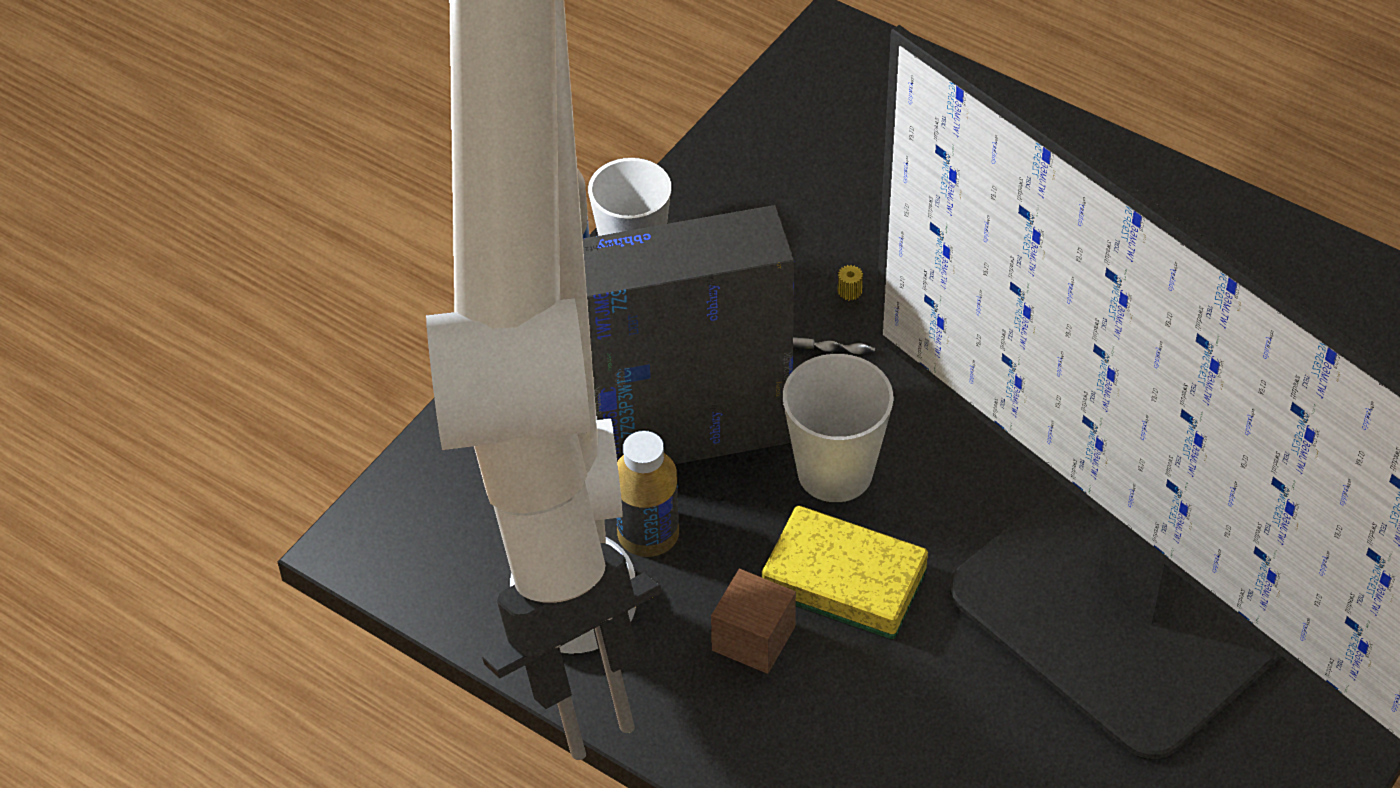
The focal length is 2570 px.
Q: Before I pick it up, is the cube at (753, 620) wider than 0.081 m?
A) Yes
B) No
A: B)
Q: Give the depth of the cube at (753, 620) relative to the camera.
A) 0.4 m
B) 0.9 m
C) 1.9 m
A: C)
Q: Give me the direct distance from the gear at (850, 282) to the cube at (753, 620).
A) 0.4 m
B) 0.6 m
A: A)
